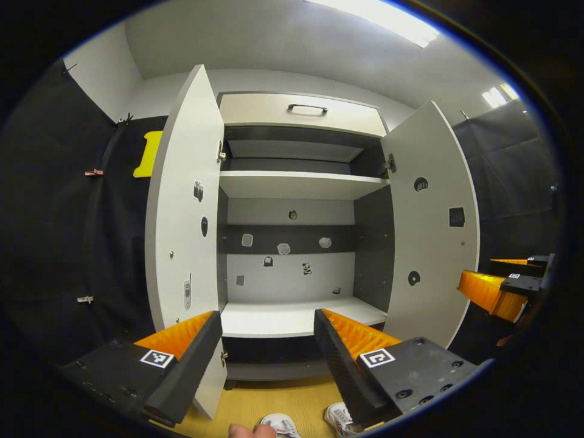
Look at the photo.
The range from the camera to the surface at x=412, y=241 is 41.9 centimetres.
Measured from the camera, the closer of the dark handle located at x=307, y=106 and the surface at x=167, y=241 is the surface at x=167, y=241.
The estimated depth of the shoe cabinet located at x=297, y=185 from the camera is 57.2 centimetres.
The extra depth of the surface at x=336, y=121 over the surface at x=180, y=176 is 29.5 centimetres.
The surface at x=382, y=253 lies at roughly 56.0 centimetres from the camera.
